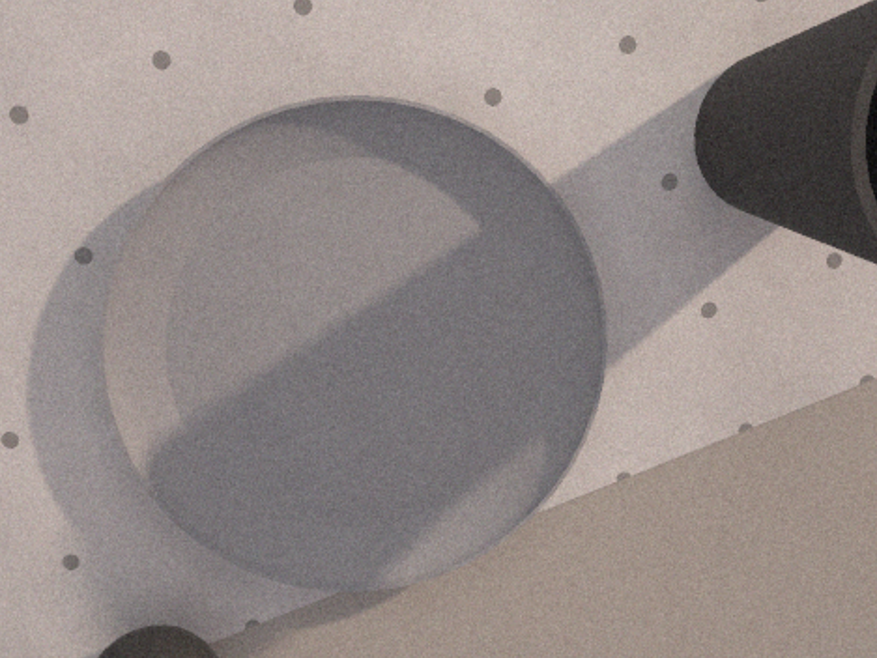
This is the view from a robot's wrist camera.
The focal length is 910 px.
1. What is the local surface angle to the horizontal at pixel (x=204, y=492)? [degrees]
23
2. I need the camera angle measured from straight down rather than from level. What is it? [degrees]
14
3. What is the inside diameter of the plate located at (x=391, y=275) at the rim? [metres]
0.144
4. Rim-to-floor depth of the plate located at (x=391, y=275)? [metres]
0.010
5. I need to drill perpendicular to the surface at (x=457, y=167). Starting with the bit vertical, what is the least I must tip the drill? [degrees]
21
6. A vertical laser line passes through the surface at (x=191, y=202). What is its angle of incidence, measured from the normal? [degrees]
25
